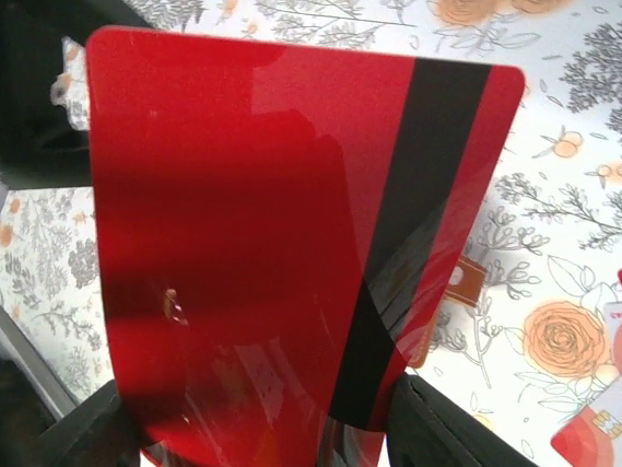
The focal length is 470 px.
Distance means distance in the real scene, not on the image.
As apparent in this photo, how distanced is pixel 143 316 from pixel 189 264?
12 mm

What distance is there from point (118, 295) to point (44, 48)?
0.078 m

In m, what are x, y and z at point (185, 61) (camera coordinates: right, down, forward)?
(-0.015, -0.020, 0.054)

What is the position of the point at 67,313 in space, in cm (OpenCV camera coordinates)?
(-25.8, 8.5, 47.1)

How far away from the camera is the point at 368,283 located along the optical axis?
0.069 m

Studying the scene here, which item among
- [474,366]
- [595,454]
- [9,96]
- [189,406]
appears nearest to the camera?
[189,406]

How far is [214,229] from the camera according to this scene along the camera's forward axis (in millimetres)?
63

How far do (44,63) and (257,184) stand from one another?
0.086 m

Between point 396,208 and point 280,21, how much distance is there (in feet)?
1.219

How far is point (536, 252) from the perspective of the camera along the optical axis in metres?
0.275

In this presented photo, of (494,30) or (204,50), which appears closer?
(204,50)

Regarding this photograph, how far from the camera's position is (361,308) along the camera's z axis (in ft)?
0.235

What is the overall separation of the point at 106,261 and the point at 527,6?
0.316m

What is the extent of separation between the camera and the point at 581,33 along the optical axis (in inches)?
11.08

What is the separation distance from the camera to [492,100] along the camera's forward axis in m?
0.060

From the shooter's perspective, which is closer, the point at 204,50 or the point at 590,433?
the point at 204,50

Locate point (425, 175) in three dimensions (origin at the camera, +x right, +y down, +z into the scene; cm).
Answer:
(1.5, -0.7, 6.2)

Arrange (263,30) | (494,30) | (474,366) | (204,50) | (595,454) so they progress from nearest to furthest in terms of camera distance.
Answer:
(204,50) < (595,454) < (474,366) < (494,30) < (263,30)

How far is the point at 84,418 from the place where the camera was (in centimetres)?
7.0

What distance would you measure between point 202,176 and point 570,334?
257 millimetres

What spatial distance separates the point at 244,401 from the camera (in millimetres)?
78

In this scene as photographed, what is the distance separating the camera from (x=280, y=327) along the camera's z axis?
0.071 m

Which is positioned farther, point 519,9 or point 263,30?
point 263,30
